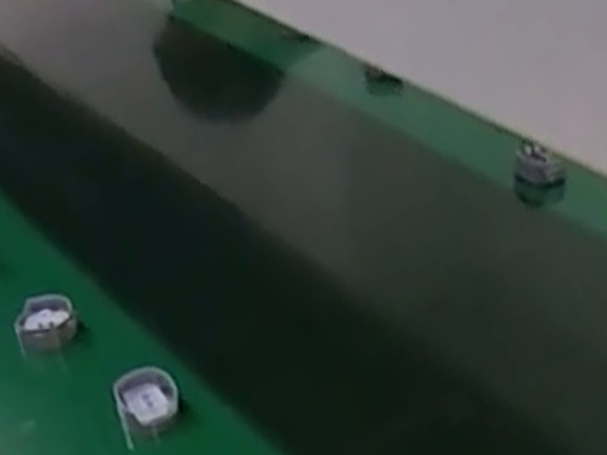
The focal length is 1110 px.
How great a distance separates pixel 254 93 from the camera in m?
1.697

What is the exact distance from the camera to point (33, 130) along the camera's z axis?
1.250 m

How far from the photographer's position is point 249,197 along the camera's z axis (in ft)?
5.440

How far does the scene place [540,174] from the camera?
23.83 inches

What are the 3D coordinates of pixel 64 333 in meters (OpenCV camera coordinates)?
(-0.113, 0.050, 0.516)

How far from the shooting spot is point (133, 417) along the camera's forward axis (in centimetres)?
45.9

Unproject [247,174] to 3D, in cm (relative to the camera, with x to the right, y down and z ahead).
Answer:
(-8.2, -7.6, 161.5)

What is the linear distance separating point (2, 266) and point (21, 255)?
13 millimetres

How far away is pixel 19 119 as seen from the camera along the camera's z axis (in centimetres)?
124.2

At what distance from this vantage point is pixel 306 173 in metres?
1.608

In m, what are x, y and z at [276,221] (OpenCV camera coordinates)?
(-0.041, -0.009, 1.665)

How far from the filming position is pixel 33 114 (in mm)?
1256

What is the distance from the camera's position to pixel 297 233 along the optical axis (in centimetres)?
165.0
